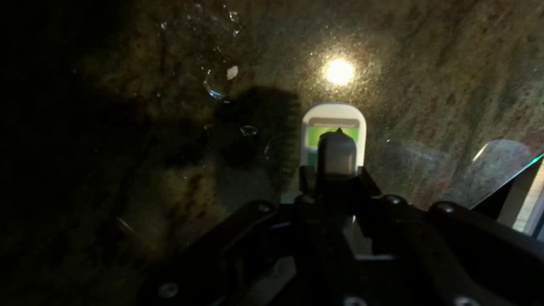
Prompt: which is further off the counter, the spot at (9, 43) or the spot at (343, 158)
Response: the spot at (343, 158)

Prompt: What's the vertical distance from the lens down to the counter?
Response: around 24.1 cm

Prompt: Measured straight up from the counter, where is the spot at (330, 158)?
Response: around 9.9 cm

